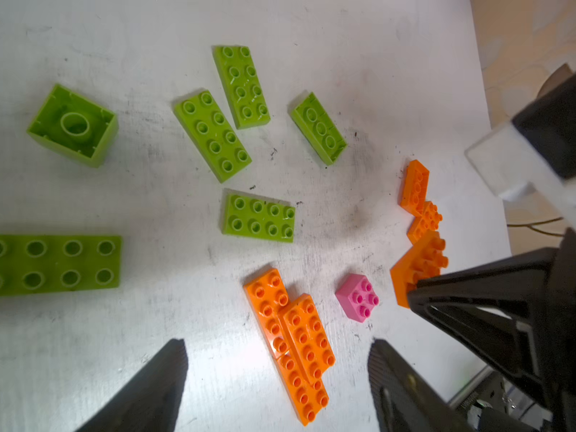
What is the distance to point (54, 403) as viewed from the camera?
13.3 centimetres

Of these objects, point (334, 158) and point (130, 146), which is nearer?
point (130, 146)

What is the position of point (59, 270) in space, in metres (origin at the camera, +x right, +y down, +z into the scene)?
(-0.131, 0.029, 0.132)

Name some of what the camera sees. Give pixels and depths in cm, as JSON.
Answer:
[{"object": "green bricks", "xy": [212, 135], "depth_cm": 18.7}]

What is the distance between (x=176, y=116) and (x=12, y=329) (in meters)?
0.157

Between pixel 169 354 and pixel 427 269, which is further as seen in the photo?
pixel 427 269

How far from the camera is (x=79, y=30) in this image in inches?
6.08

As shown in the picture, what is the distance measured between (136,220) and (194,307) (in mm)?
73

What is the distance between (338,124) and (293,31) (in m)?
0.100

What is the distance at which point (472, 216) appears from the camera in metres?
0.412

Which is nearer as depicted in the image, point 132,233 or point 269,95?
point 132,233

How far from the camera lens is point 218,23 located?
0.207m

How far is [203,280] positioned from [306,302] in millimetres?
87

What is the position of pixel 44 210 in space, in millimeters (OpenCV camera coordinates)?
(-146, -3, 138)

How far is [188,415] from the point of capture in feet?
0.555

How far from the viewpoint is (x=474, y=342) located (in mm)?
172

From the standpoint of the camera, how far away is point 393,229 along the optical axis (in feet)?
0.997

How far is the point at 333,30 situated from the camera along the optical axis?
0.282 m
